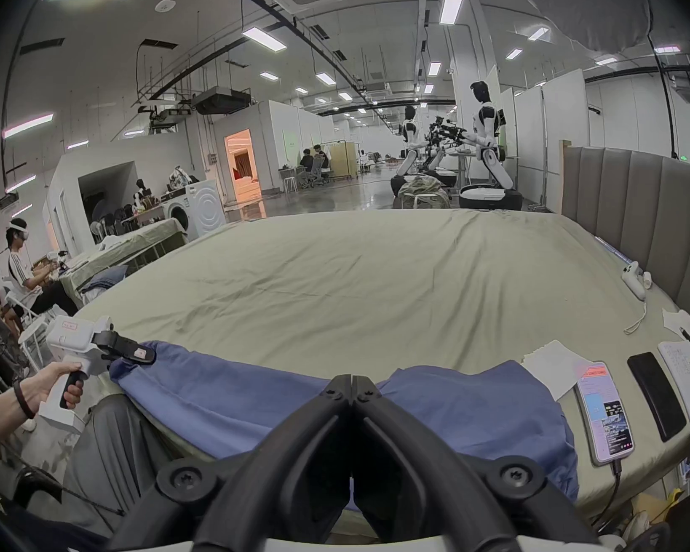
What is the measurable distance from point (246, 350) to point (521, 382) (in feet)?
1.31

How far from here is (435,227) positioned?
818 mm

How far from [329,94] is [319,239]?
8512mm

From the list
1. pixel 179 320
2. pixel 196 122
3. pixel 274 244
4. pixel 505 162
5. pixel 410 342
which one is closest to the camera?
pixel 410 342

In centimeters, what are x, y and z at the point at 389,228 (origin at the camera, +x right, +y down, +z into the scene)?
(16.2, -17.3, 85.5)

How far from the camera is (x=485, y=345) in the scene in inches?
11.98

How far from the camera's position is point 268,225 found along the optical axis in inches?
45.82

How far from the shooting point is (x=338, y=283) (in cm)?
53.0

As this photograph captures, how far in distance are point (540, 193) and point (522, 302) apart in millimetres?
3468

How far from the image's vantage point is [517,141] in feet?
9.46

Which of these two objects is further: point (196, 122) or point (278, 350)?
point (196, 122)

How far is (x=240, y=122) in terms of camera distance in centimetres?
631.4

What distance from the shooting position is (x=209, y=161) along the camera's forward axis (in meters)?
6.59

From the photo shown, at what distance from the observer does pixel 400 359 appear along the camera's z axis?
313 mm

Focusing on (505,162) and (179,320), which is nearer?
(179,320)

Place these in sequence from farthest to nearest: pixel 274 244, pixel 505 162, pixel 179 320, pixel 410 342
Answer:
pixel 505 162 → pixel 274 244 → pixel 179 320 → pixel 410 342

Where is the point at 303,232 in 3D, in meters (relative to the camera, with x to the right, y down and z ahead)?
(-0.167, -0.175, 0.947)

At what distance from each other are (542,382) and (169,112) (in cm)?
857.2

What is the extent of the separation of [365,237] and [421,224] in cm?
23.7

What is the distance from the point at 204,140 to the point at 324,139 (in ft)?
13.49

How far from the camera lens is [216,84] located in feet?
17.77

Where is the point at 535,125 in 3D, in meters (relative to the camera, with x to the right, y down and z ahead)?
(2.673, -2.135, 2.210)

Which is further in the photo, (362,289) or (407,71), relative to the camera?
(407,71)
